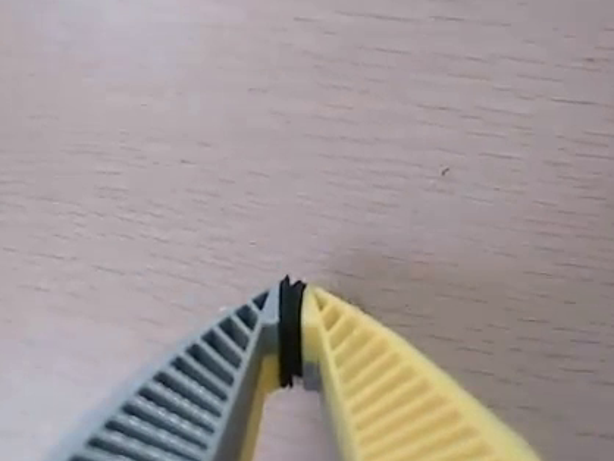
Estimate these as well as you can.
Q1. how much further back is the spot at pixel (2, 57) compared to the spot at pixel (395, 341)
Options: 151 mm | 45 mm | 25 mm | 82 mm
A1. 45 mm

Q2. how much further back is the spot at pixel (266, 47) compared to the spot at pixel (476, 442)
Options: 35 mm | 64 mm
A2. 64 mm

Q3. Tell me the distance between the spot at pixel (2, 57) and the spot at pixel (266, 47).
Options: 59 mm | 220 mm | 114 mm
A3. 59 mm

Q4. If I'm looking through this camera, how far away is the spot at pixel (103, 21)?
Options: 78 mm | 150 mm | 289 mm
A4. 150 mm

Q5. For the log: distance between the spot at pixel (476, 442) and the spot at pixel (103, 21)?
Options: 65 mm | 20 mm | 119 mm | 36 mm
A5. 119 mm

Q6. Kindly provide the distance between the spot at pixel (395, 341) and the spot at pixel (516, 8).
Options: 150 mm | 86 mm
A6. 86 mm

